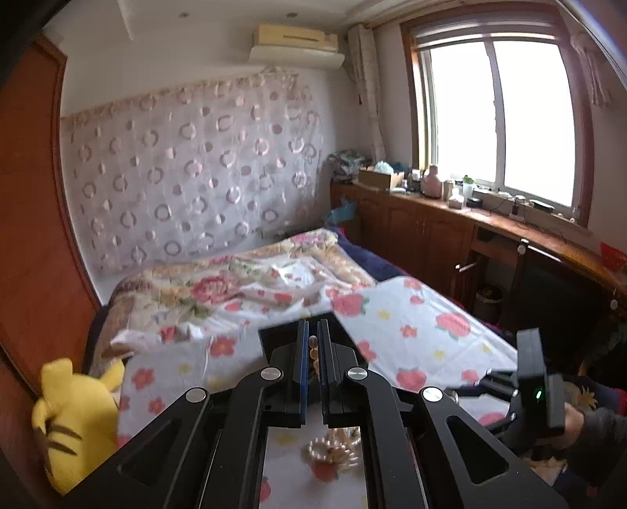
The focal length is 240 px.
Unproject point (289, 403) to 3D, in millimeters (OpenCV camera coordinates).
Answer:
(-8, 44, 67)

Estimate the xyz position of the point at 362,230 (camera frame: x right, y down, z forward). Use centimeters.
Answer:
(42.4, -31.0, 202.3)

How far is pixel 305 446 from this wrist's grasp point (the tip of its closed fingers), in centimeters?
21.3

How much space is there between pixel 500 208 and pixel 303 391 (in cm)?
171.3

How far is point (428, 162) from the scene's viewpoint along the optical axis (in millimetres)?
1763

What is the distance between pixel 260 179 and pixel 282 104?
0.712 metres

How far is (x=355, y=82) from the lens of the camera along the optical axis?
187.1 centimetres

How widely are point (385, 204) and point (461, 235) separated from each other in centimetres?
67.0

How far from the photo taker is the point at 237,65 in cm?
141.5

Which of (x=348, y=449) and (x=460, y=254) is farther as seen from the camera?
(x=460, y=254)

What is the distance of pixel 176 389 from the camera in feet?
0.996

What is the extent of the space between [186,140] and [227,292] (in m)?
1.350

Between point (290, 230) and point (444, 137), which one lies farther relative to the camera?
point (290, 230)

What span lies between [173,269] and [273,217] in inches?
44.01

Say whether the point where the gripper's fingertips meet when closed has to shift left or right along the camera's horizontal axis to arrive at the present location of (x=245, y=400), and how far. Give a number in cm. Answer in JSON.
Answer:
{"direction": "left", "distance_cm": 2.0}

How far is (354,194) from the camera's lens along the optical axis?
6.517 ft

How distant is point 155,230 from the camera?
1.666m

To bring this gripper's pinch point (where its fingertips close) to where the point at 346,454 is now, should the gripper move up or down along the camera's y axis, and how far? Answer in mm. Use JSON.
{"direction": "down", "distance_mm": 181}

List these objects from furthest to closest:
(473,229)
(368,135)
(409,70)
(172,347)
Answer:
(368,135), (409,70), (473,229), (172,347)

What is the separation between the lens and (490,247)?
1.052 metres

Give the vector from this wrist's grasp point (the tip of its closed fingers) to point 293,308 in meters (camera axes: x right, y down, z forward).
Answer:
(-0.068, 0.110, 0.688)

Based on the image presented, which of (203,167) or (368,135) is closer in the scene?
(203,167)

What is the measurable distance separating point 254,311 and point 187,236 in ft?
4.310

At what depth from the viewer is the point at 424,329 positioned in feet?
1.335

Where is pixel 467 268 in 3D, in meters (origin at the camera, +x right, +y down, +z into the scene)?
(0.733, 0.007, 0.980)

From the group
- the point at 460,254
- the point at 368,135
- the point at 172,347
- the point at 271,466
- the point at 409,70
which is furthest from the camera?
the point at 368,135

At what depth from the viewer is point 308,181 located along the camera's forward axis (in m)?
2.135
